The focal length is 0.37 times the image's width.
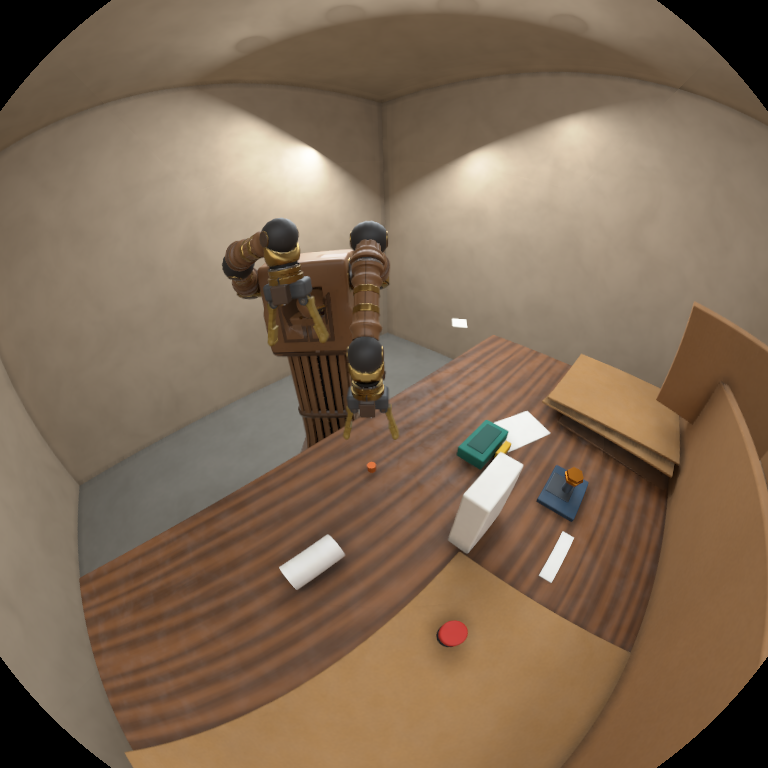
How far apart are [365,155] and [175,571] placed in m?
2.979

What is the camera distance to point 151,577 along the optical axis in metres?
0.382

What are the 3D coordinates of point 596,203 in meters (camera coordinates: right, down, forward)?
(1.330, -1.130, 1.164)

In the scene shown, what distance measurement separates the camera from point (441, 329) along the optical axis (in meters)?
2.612

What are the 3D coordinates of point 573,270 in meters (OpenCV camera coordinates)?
(1.272, -0.762, 1.503)

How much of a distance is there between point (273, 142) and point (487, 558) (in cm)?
256.8

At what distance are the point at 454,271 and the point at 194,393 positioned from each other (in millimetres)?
2347

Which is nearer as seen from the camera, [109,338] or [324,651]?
[324,651]

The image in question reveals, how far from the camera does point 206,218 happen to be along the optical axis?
4.700ft

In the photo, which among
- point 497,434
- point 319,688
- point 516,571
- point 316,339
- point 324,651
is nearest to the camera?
point 319,688

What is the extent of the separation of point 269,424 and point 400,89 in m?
2.995

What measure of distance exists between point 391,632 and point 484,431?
54.9 cm

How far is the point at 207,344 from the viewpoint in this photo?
183.0 centimetres

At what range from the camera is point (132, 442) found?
1.573 meters

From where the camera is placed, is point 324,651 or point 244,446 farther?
point 244,446

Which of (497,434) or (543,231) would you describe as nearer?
(497,434)

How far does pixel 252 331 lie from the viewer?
2.067 m

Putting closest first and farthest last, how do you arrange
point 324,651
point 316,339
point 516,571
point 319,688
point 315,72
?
point 319,688, point 324,651, point 516,571, point 316,339, point 315,72

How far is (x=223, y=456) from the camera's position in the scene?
166.6 cm

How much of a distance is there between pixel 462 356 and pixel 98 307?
2.204 metres

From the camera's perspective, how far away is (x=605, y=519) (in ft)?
1.615

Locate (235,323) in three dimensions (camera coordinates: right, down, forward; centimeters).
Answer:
(-113.6, -46.3, 193.5)

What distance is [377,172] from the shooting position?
2173 millimetres
